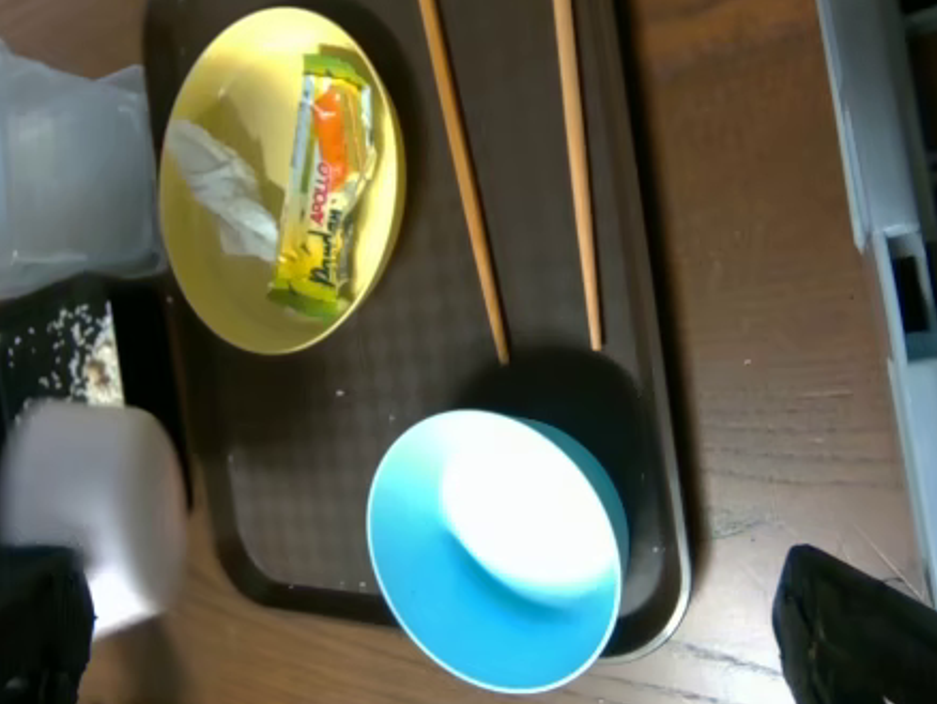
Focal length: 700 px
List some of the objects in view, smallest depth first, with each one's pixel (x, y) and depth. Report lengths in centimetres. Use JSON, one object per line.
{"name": "blue bowl", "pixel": [499, 544], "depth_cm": 33.2}
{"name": "yellow snack wrapper", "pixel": [332, 155], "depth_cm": 35.6}
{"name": "white crumpled tissue", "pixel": [221, 180], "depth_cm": 38.9}
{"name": "yellow bowl", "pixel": [244, 88], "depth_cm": 39.9}

